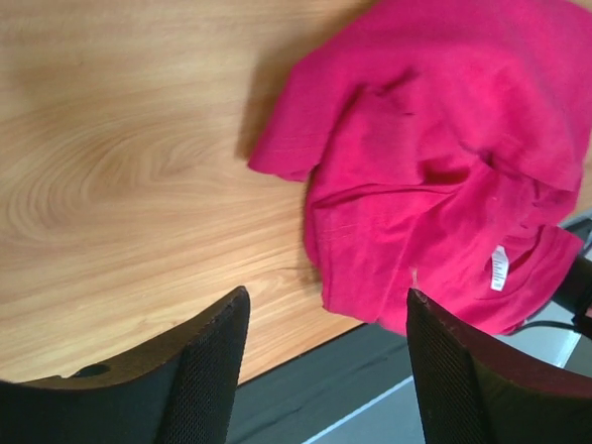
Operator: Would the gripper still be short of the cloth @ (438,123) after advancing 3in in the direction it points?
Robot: yes
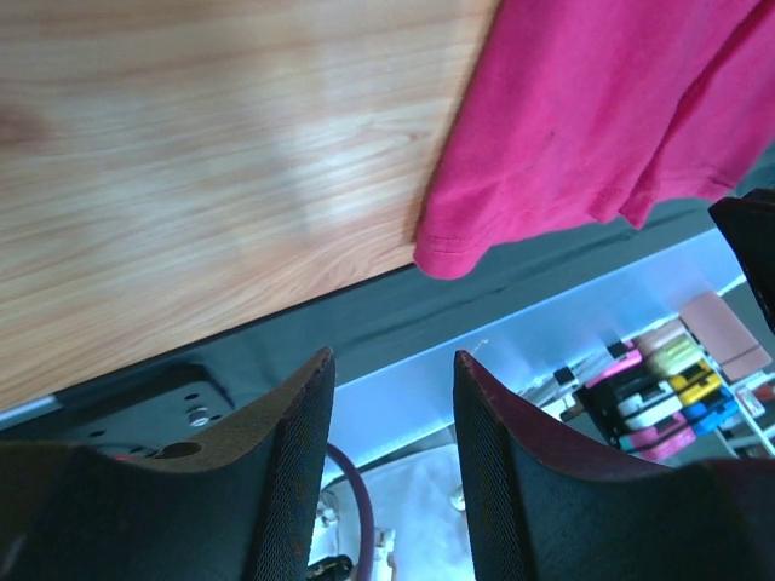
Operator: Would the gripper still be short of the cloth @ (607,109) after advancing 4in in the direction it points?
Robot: no
